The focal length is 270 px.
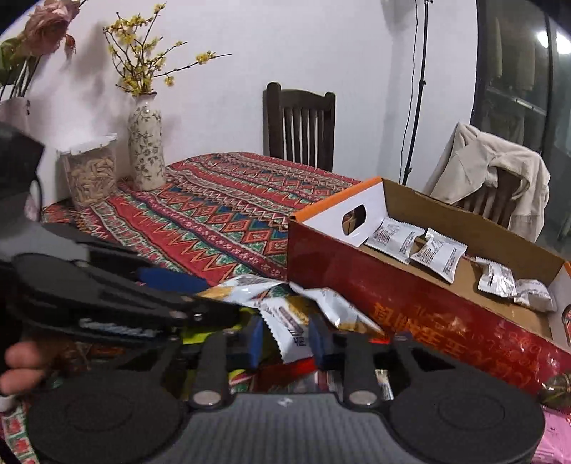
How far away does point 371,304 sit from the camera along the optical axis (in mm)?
195

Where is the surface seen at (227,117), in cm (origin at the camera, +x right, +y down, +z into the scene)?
(-17.2, -40.5, 67.7)

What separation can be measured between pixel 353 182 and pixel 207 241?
0.376 meters

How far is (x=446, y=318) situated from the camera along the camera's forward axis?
6.14 inches

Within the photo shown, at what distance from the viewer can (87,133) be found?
391 millimetres

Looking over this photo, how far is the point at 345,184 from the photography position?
21.35 inches

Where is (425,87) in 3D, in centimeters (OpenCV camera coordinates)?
(87.6, -107.1, 124.4)

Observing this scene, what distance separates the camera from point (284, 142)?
836 mm

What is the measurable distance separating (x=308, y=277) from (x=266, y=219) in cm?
16.1

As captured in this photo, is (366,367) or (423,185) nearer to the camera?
(366,367)

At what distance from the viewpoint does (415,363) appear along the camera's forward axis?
6.8 centimetres

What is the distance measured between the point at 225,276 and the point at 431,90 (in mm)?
1751

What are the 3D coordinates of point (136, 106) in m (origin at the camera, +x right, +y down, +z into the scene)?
(-0.275, -0.277, 0.372)

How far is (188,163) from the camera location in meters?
0.602

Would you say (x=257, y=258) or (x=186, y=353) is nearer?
(x=186, y=353)

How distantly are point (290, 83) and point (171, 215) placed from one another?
733 millimetres

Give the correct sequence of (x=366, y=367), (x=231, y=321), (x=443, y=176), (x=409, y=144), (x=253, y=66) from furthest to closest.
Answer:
(x=409, y=144) → (x=443, y=176) → (x=253, y=66) → (x=231, y=321) → (x=366, y=367)

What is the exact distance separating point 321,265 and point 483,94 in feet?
6.175

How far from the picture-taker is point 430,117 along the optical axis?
132.6cm

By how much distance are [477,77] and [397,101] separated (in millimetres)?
630

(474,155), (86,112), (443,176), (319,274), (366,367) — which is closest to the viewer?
(366,367)

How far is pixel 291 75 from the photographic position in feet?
2.560

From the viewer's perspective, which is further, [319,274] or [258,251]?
[258,251]
